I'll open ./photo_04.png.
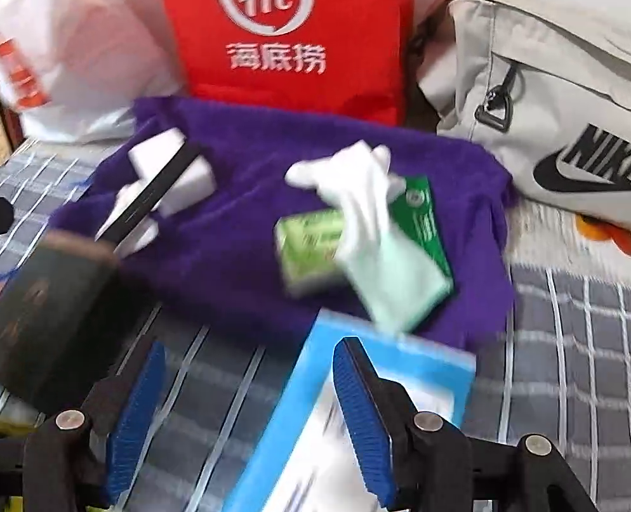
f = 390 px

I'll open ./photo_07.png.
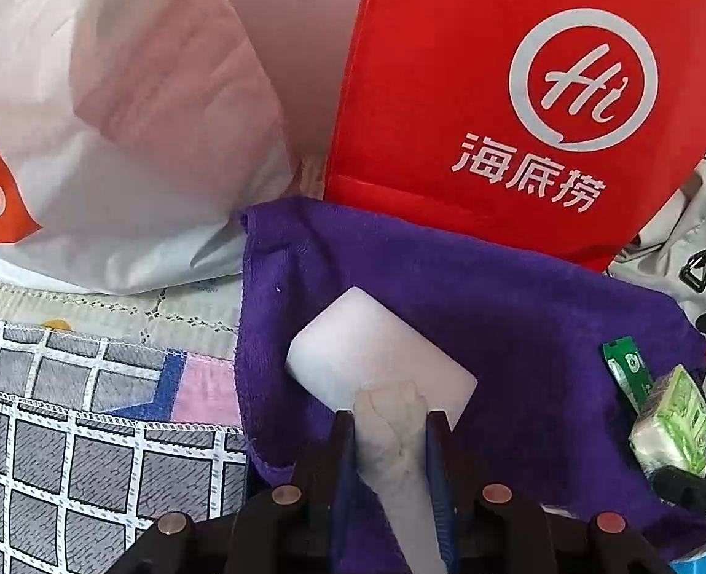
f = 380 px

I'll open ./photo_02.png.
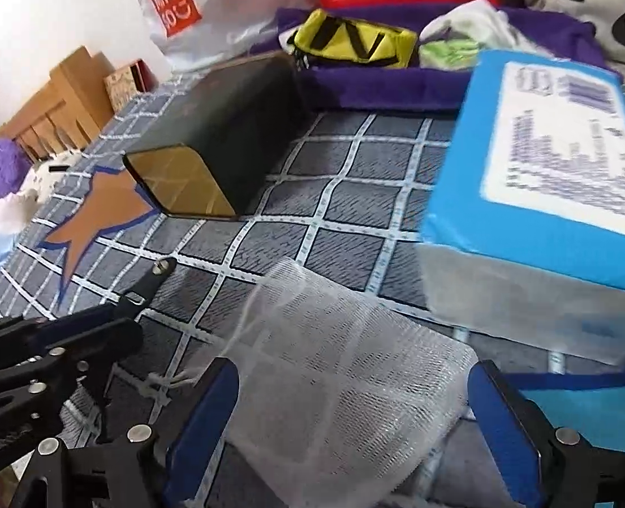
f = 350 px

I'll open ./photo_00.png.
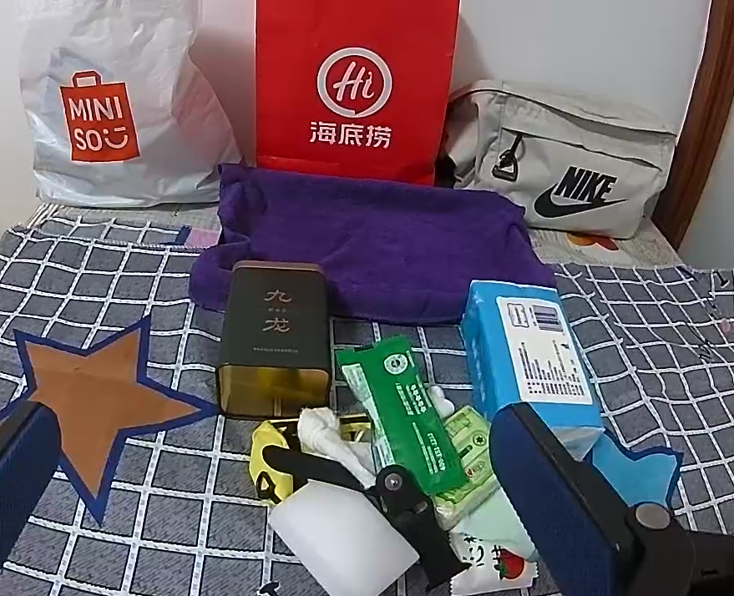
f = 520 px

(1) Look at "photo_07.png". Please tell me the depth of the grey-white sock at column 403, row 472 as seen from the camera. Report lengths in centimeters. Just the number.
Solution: 9.5
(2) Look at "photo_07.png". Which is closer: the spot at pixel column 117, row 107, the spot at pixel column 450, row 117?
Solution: spot at pixel column 117, row 107
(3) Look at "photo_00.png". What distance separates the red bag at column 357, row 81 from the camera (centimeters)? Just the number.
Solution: 54.5
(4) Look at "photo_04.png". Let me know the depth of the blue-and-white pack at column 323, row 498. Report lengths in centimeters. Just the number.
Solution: 14.5
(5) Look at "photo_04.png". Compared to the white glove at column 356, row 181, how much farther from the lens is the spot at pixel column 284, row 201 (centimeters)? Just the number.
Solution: 5.6
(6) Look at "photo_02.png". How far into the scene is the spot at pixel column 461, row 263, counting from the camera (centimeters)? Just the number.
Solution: 9.7
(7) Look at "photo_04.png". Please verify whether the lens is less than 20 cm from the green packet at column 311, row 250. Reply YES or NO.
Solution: NO
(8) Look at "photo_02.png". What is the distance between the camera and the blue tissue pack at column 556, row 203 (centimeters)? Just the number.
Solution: 8.9
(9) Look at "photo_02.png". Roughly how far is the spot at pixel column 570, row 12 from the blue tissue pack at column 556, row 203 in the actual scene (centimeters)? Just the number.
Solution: 34.2
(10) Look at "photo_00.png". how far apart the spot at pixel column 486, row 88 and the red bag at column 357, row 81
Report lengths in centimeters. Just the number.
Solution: 16.8
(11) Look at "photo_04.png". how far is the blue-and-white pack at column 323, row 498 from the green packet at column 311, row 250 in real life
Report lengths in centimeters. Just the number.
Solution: 16.0
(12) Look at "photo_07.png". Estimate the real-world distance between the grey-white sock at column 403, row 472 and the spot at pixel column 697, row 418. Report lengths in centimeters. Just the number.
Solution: 18.3
